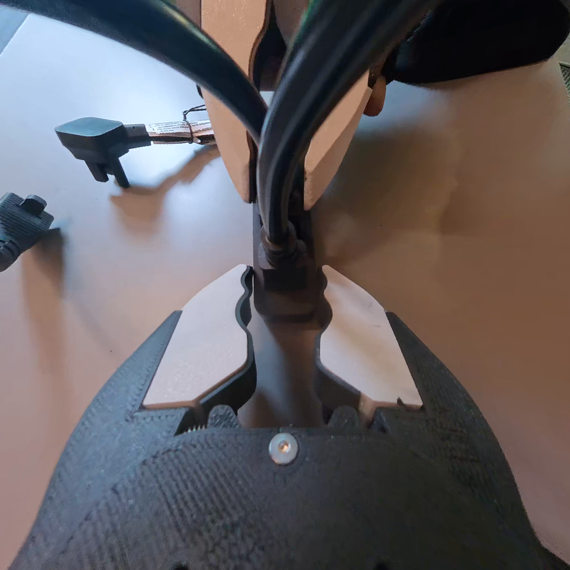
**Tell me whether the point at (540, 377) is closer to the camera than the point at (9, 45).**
yep

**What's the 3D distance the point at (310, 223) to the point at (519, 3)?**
12.0 inches

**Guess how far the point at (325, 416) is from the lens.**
5.5 inches

